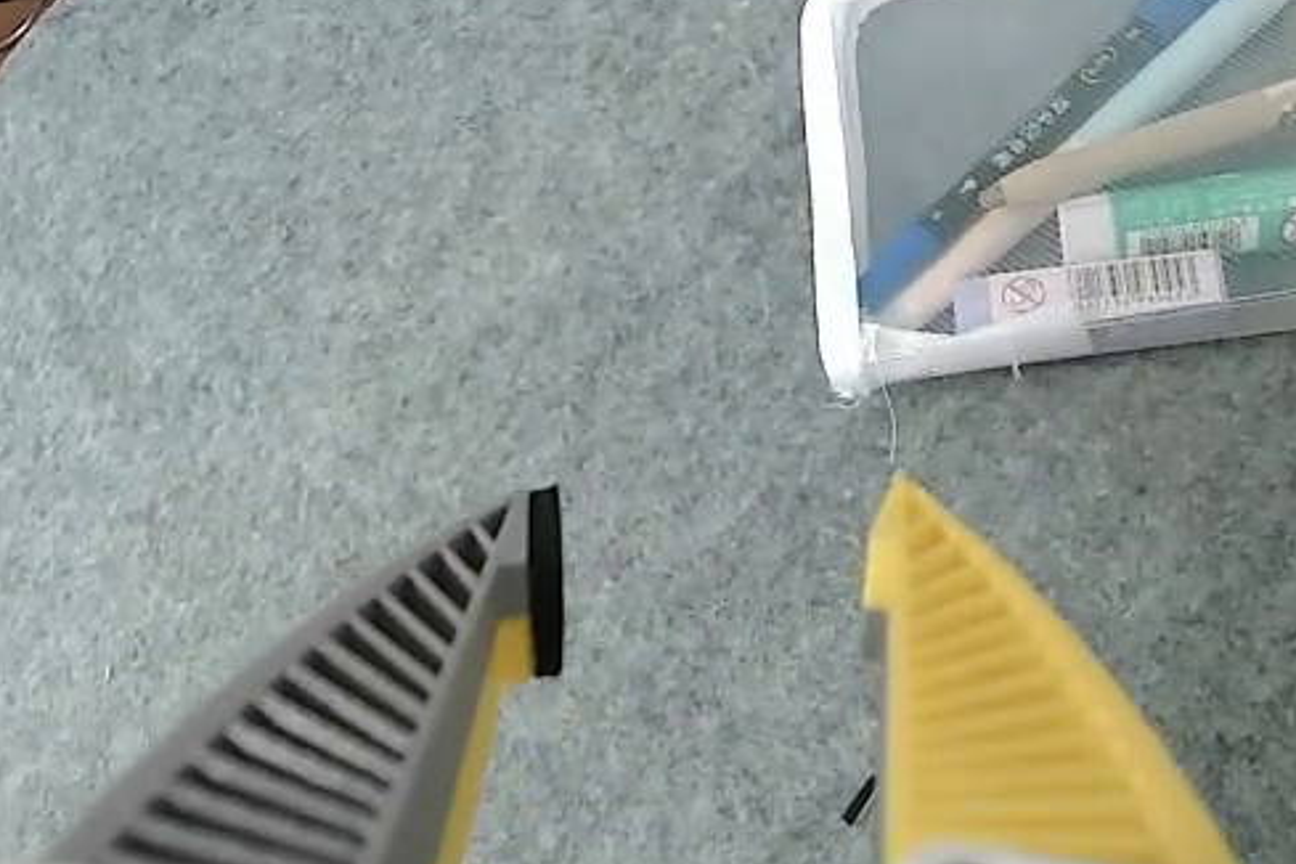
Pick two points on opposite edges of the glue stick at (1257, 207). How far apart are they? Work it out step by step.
Physical size ≈ 2.0 cm
Edges: (1253, 171), (1264, 253)
Size in pixels = √((1264 - 1253)² + (253 - 171)²) = 83 px
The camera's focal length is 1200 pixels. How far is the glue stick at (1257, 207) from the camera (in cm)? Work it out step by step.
Distance from the camera = focal length · physical size / size in pixels = 1200 · 2.0 / 83 = 28.9 cm
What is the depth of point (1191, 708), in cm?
26.8
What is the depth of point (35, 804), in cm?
38.4
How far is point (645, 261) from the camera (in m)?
0.352
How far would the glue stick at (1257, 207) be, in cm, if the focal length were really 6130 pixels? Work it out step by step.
Distance from the camera = focal length · physical size / size in pixels = 6130 · 2.0 / 83 = 147.7 cm
